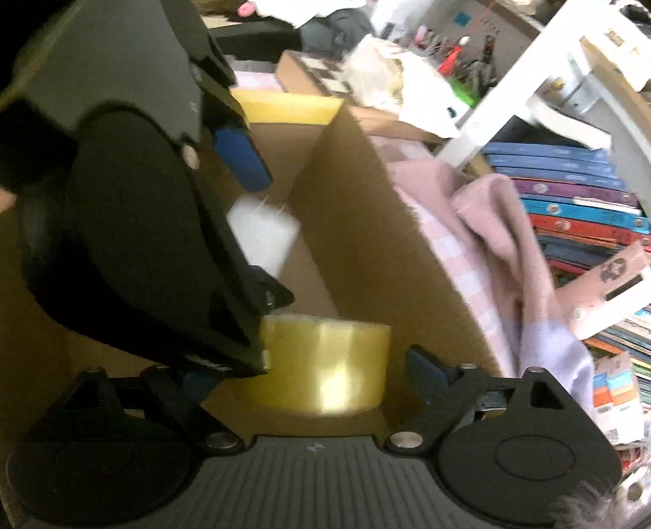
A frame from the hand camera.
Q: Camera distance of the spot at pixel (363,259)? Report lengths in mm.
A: Roughly 208 mm.
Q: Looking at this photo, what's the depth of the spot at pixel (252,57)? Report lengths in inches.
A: About 19.2 in.
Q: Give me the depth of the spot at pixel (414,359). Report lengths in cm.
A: It's roughly 11.6 cm from the lens.
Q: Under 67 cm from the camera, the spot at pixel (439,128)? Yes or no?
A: yes
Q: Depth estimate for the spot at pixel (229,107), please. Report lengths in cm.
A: I'd estimate 11.7 cm.
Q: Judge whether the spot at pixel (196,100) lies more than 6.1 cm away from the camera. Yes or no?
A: yes
